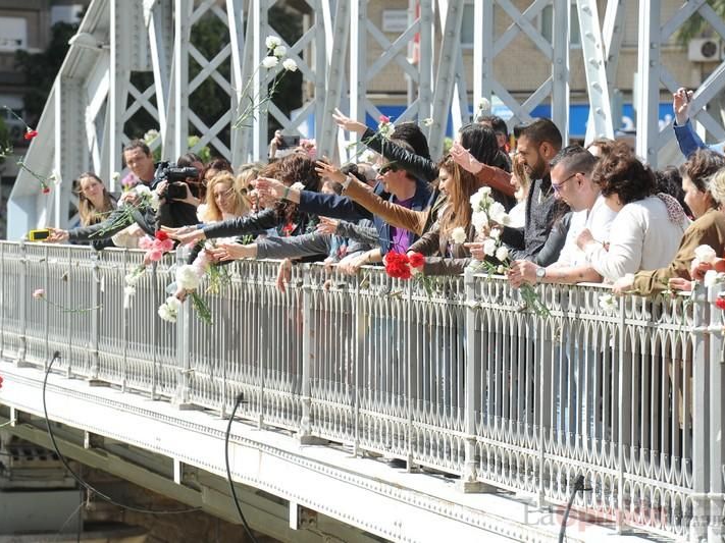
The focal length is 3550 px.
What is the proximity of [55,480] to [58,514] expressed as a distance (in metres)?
0.42

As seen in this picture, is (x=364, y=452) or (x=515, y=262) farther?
(x=364, y=452)

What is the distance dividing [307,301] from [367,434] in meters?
1.35

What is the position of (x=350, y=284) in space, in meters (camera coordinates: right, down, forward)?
(-0.06, 0.07, 18.71)

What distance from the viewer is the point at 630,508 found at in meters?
13.9

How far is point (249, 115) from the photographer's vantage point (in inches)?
841

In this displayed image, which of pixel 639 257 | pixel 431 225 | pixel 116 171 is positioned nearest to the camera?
pixel 639 257

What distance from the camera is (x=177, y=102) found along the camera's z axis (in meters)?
38.7

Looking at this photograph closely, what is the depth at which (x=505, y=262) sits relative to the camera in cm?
1529

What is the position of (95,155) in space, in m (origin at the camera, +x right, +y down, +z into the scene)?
(-3.30, -1.44, 43.83)

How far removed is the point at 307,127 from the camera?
6538cm

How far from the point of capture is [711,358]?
12.8m

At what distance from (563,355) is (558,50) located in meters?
10.9

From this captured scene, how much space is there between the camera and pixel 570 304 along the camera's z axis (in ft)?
48.0

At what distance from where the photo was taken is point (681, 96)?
1778 centimetres

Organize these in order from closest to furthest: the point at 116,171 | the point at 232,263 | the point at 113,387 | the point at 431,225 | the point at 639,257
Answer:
1. the point at 639,257
2. the point at 431,225
3. the point at 232,263
4. the point at 113,387
5. the point at 116,171

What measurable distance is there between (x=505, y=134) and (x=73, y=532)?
2010cm

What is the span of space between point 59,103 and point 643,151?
24.7m

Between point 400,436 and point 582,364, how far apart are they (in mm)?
3316

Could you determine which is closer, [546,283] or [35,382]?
[546,283]

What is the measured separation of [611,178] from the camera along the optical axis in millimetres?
14728

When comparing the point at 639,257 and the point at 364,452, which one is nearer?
the point at 639,257

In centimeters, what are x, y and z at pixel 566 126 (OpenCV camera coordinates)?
(144, -102, 2500)
